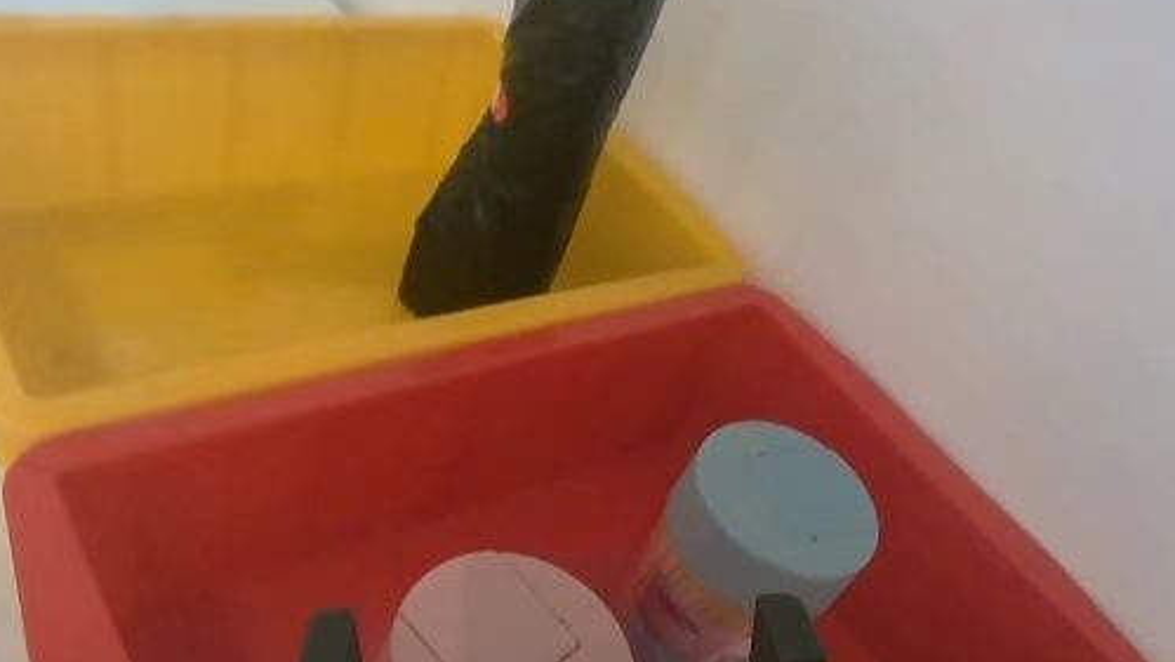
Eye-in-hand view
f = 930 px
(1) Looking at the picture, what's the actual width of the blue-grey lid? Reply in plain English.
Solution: The breadth of the blue-grey lid is about 0.045 meters.
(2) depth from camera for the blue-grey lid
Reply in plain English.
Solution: In this image, the depth of the blue-grey lid is roughly 0.221 meters.
